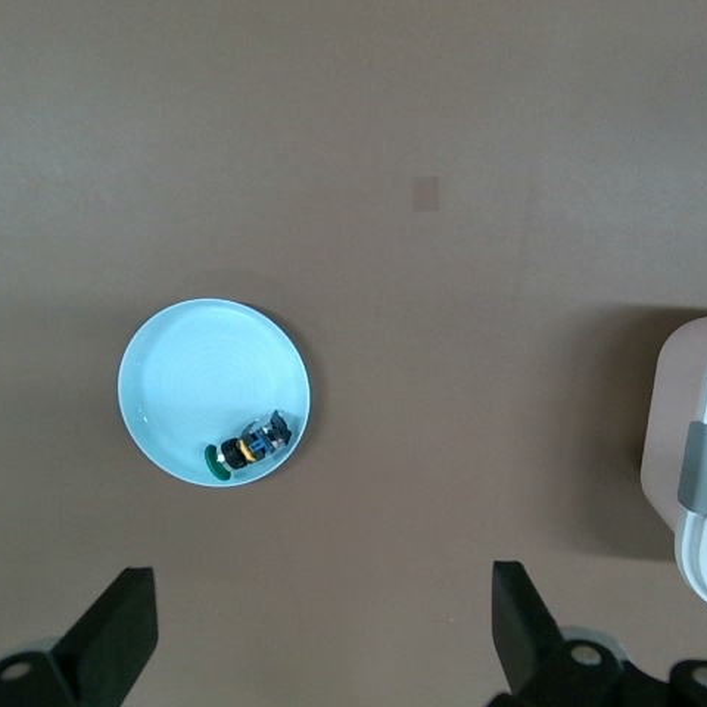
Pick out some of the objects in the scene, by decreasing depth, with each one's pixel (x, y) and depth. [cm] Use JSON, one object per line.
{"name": "light blue plate", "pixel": [198, 371], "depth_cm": 55.6}
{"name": "small toy figure", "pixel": [268, 435], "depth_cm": 53.1}

